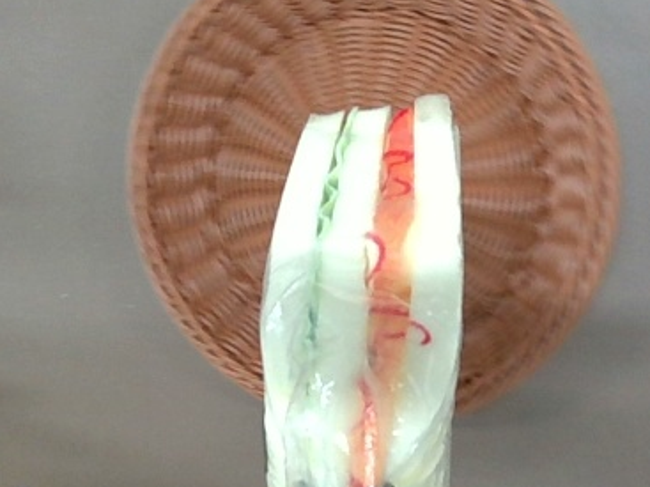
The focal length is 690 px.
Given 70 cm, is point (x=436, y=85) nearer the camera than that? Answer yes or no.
Yes
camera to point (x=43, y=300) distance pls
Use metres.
0.533
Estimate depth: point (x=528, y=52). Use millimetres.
389
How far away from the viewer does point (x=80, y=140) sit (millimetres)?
509
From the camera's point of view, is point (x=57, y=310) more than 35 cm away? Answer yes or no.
Yes
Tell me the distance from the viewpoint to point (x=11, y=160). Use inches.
20.7
